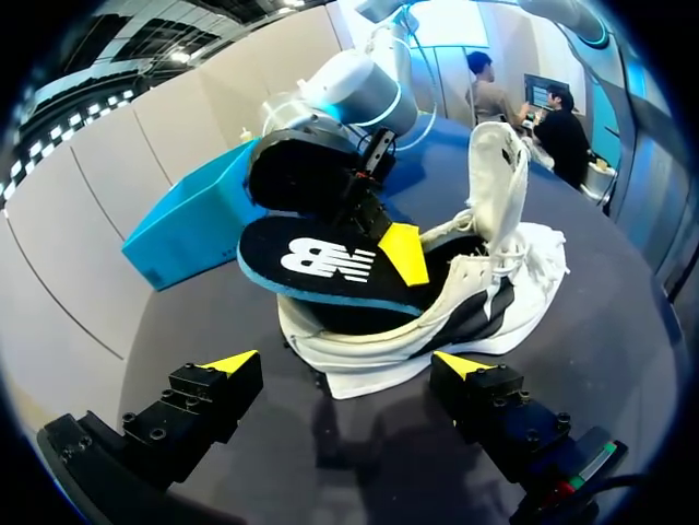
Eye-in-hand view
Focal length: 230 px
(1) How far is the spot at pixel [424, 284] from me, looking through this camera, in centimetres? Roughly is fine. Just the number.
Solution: 14
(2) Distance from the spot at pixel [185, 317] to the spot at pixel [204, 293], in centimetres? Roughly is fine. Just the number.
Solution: 6
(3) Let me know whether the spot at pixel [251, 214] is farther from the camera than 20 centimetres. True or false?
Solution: true
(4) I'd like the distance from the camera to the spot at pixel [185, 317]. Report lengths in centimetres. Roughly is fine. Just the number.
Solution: 32
